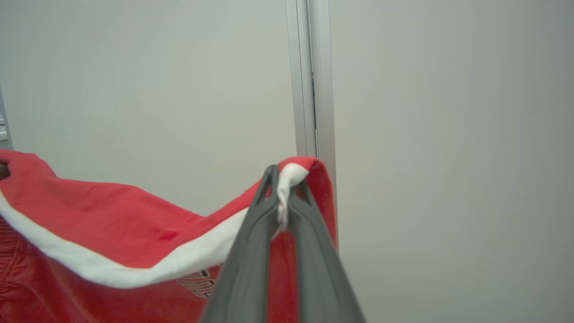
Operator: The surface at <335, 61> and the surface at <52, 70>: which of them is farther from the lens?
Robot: the surface at <52, 70>
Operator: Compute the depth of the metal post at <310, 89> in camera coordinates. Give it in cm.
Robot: roughly 39.7 centimeters
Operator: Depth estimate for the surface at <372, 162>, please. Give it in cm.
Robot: roughly 38.4 centimeters
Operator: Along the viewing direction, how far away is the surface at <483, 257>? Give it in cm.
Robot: roughly 36.2 centimeters
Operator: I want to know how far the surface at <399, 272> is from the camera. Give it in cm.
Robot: roughly 40.5 centimeters
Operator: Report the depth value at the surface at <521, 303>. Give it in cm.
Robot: roughly 35.5 centimeters
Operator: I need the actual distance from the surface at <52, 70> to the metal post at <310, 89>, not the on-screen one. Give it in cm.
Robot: roughly 68.4 centimeters
